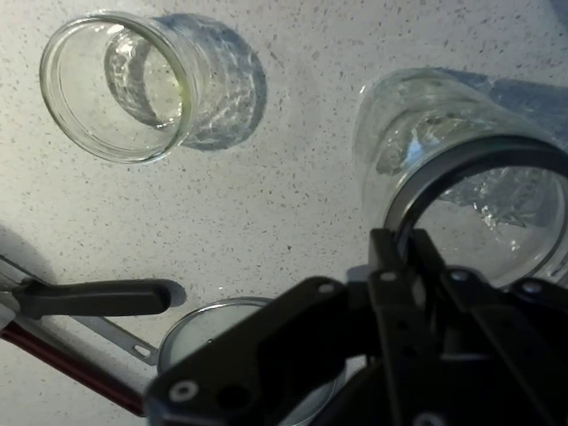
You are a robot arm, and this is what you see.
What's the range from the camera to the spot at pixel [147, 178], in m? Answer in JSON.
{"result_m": 0.349}
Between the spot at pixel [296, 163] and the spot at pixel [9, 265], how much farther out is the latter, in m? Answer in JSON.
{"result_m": 0.061}
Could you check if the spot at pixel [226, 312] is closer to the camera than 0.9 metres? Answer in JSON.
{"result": true}
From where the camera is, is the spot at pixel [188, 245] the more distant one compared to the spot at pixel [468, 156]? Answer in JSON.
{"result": true}
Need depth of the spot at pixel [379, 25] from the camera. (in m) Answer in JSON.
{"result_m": 0.286}
